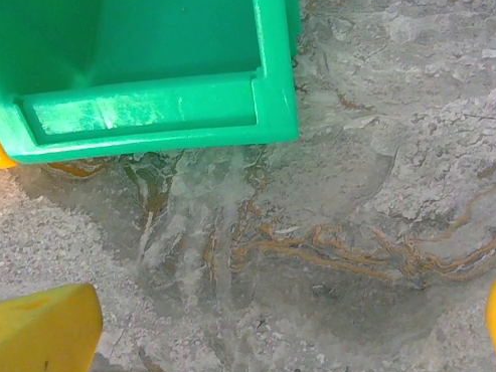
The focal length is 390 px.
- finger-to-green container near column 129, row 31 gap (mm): 181
